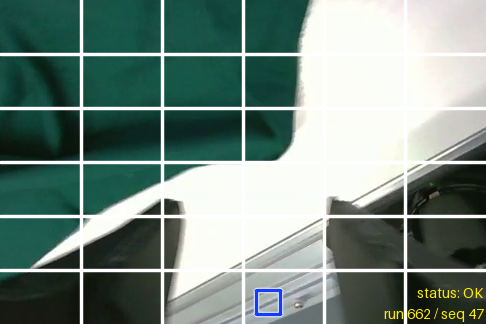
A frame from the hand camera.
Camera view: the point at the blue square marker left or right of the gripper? Right
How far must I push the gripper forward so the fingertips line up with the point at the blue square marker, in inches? About 2.6 inches
